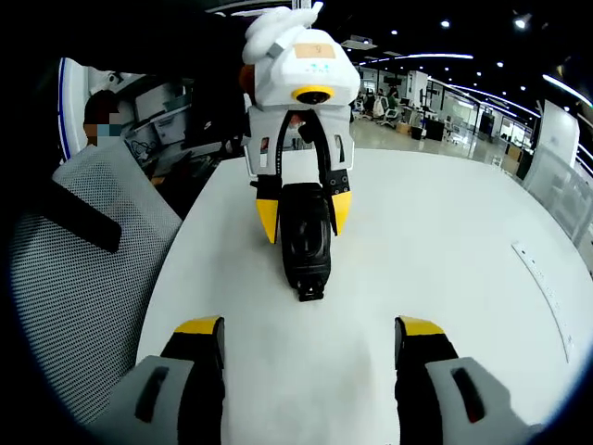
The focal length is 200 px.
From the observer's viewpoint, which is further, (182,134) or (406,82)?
(406,82)

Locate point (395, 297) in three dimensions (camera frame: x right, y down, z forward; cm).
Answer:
(9.3, 7.0, 17.7)

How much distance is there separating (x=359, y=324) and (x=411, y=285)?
0.250 ft

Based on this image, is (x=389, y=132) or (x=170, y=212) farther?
(x=389, y=132)

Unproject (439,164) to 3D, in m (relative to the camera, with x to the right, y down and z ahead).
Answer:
(0.416, -0.196, 0.477)

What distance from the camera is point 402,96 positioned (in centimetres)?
434.4

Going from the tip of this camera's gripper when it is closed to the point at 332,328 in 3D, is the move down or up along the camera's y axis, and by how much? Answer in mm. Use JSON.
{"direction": "down", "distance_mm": 27}

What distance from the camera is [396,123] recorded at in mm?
3754

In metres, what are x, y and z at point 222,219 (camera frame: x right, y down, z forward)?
(-0.125, -0.014, 0.286)

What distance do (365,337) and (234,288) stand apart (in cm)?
13.8

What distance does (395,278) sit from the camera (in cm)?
19.4

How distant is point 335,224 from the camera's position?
197mm

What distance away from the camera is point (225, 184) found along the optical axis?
1.239 ft

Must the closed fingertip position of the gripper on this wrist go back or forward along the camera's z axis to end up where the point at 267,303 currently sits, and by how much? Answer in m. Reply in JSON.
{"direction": "forward", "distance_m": 0.054}

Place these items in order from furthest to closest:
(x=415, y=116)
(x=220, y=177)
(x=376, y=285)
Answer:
(x=415, y=116), (x=220, y=177), (x=376, y=285)

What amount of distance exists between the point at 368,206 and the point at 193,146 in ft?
3.445

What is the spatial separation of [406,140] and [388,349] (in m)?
4.160

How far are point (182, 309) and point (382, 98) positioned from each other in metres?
5.305

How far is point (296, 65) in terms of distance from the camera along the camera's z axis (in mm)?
84

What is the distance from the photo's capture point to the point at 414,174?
40.2 cm

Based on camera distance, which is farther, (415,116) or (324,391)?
(415,116)

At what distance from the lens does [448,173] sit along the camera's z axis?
1.395ft

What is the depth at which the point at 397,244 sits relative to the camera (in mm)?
234

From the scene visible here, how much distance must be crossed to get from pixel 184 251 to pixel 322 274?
190 mm

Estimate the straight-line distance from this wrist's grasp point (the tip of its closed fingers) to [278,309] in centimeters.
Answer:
5.8

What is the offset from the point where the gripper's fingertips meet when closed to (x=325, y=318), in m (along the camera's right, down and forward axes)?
(0.016, 0.020, 0.040)

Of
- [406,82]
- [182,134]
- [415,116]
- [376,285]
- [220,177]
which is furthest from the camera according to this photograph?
[406,82]
